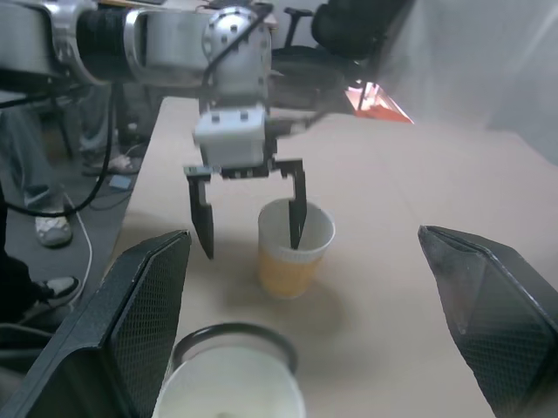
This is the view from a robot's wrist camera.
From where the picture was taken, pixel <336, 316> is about 33.8 centimetres away.
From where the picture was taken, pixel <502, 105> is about 87.7 centimetres away.
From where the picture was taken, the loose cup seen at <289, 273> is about 31.8 centimetres away.
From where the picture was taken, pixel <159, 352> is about 7.6 centimetres away.
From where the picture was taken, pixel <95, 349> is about 5.7 centimetres away.
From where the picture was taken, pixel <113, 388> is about 6.2 centimetres away.
